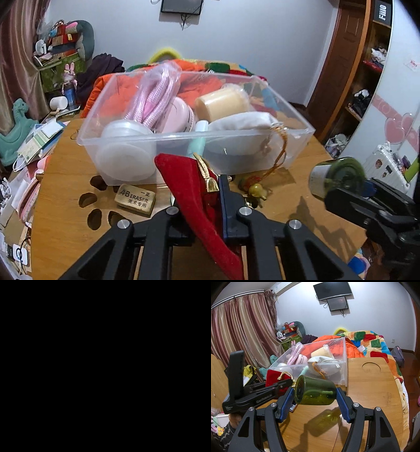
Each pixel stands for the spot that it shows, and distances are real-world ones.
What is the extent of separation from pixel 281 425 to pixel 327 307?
6.308 ft

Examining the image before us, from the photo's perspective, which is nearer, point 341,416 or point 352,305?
point 341,416

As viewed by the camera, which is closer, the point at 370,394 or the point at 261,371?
the point at 370,394

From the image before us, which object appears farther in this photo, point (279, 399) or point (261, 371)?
point (261, 371)

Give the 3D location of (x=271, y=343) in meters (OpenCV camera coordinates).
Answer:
(-1.049, -0.626, 1.754)

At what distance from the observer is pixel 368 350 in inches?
21.57

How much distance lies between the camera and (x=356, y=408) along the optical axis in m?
0.065

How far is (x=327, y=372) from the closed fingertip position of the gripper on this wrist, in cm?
7.5

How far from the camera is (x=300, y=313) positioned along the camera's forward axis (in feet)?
5.409

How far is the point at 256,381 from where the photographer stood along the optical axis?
1338 mm

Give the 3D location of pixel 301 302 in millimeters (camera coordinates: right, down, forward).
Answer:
(-301, -1603, 1436)

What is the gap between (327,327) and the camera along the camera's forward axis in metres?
1.666

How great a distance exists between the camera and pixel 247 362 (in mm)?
1287

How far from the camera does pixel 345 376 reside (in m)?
0.179

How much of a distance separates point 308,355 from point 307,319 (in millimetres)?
1756

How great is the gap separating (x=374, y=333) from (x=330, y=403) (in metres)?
0.962

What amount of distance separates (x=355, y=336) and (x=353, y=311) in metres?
0.932

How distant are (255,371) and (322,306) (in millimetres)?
1939

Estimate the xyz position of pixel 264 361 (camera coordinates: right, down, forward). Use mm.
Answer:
(-1204, -173, 1681)

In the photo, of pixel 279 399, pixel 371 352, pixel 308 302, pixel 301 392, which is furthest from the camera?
pixel 308 302

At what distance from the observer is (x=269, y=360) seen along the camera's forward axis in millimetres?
1832

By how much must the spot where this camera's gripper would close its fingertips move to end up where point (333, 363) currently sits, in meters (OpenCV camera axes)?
(0.039, -0.049, 0.038)

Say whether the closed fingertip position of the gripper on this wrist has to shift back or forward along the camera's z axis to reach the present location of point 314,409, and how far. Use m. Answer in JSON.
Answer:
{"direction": "forward", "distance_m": 0.044}

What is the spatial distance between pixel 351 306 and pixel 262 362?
2.329 metres

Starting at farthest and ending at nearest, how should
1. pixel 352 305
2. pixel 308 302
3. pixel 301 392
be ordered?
1. pixel 308 302
2. pixel 352 305
3. pixel 301 392

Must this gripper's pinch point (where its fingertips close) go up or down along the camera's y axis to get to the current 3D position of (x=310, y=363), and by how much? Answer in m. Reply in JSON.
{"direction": "up", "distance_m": 0.048}

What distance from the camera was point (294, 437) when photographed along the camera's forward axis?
122 millimetres
